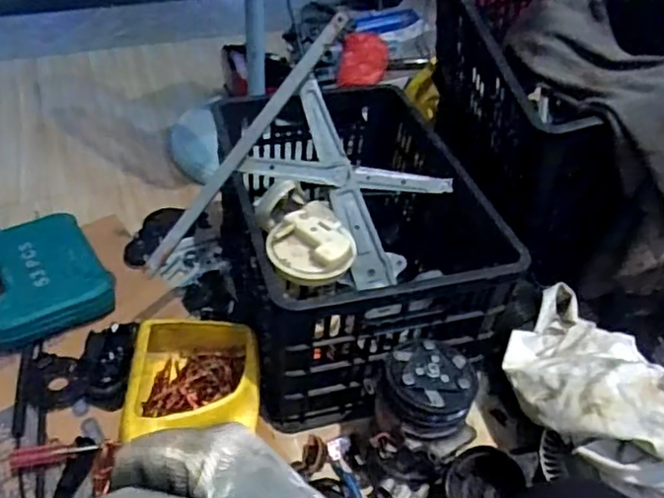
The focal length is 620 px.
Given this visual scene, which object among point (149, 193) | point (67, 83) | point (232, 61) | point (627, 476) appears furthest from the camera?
point (67, 83)

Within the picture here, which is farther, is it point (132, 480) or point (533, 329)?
point (533, 329)

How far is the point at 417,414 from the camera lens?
0.770 m

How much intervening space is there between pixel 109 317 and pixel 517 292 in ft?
2.168

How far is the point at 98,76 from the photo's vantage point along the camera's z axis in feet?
5.690

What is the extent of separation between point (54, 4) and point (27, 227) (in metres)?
1.379

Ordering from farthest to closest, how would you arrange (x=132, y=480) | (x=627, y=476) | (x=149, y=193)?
(x=149, y=193)
(x=627, y=476)
(x=132, y=480)

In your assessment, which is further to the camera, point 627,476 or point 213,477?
point 627,476

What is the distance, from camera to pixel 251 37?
4.384 ft

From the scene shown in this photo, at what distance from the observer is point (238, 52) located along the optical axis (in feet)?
4.812

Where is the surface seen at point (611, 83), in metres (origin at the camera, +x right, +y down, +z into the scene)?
(0.364, -0.217, 0.835)

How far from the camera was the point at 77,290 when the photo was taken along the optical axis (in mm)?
989

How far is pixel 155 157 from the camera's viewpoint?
4.756ft

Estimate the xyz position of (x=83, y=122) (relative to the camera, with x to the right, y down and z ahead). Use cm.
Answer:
(-62.2, -31.6, 152.7)

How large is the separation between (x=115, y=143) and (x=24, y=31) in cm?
76.0

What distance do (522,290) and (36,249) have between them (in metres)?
0.821

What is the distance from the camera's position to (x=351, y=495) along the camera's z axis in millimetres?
840

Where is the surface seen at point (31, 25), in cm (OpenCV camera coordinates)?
(-95.8, -71.3, 193.1)

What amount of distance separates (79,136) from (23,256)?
1.717 ft

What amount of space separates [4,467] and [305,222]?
534 mm

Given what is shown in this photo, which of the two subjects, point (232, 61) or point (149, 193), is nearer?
point (149, 193)

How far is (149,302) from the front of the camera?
105.2cm

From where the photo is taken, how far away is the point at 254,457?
0.292 m
